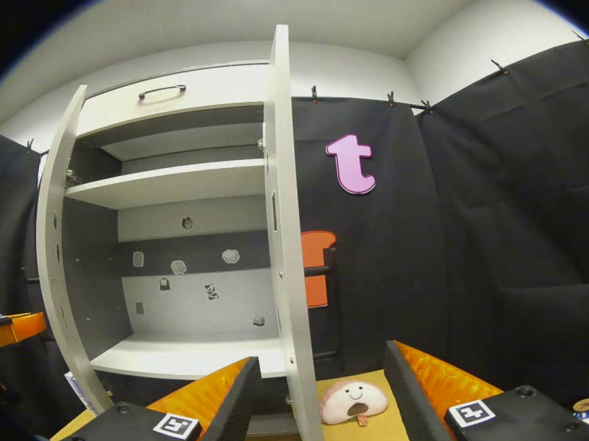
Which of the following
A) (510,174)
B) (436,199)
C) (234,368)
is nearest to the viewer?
(234,368)

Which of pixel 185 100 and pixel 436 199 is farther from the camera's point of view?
pixel 436 199

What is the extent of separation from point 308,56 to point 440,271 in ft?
5.334

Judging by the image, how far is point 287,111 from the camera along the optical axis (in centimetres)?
20.9

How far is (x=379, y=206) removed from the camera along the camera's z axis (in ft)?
3.220

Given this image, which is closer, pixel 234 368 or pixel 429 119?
pixel 234 368

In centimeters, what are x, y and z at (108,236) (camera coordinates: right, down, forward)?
(-54.7, 3.4, 60.2)

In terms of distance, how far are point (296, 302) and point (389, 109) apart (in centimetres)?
121.5

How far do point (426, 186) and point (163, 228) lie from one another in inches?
41.11

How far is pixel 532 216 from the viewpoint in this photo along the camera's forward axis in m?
0.588

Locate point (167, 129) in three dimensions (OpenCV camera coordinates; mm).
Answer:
(-282, -236, 485)

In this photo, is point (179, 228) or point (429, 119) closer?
point (179, 228)

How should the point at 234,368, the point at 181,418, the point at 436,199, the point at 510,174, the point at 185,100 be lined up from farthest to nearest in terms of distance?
the point at 436,199
the point at 510,174
the point at 185,100
the point at 234,368
the point at 181,418

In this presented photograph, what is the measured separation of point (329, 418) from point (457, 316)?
747mm

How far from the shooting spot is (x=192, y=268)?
68.9cm

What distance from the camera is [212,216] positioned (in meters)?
0.704

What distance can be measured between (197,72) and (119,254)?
24.11 inches

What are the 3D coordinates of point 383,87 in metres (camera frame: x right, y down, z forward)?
(0.557, -1.016, 1.401)

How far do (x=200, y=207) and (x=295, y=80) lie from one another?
1.043m

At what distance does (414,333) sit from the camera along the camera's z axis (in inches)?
35.80

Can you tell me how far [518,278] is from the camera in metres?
0.626

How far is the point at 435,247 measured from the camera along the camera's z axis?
3.213 ft

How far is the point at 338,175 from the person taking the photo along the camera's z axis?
38.47 inches
